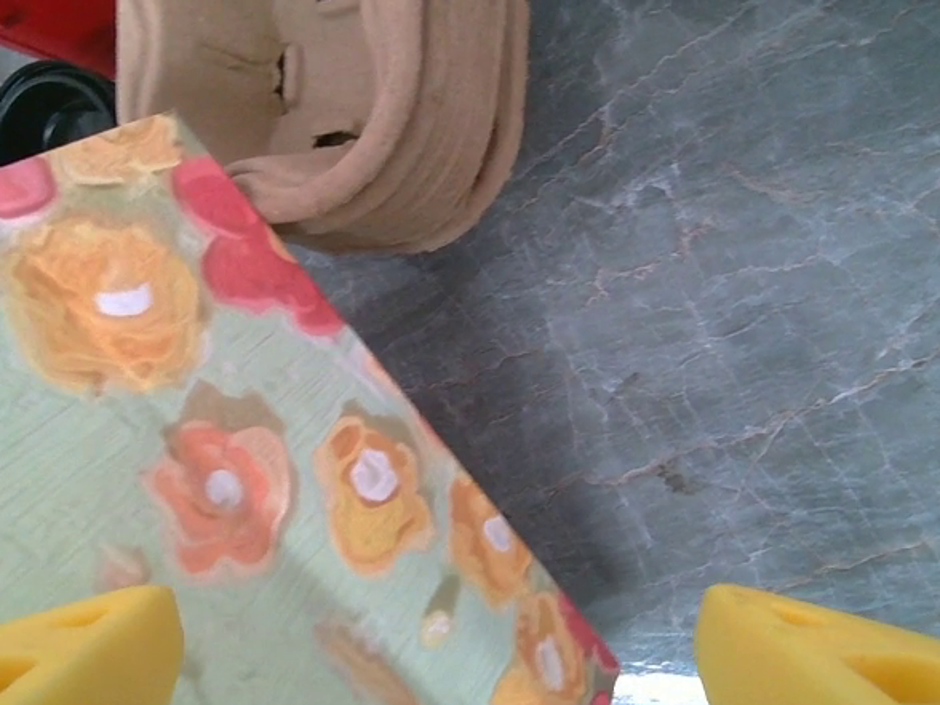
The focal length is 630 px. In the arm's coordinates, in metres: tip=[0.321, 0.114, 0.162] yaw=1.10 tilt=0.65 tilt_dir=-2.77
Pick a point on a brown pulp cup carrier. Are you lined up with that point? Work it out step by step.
Brown pulp cup carrier: pixel (408, 168)
Going straight down, the gripper lands at: (640, 465)
Offset right in the image ≈ -0.031 m
Offset up in the image ≈ 0.081 m
Image right, in the arm's axes = (cos(yaw), sin(yaw)) = (cos(1.10), sin(1.10)) = (0.454, 0.891)
Image up, in the arm's axes = (-sin(yaw), cos(yaw)) = (-0.891, 0.454)
Move = offset right × image right + offset up × image up = -0.031 × (0.454, 0.891) + 0.081 × (-0.891, 0.454) = (-0.086, 0.009) m
Target = tip + move = (0.321, 0.114) + (-0.086, 0.009) = (0.235, 0.123) m
Length of the move = √((-0.086)² + 0.009²) = 0.086 m
Lined up (within 0.02 m)? 0.086 ≥ 0.02, so no
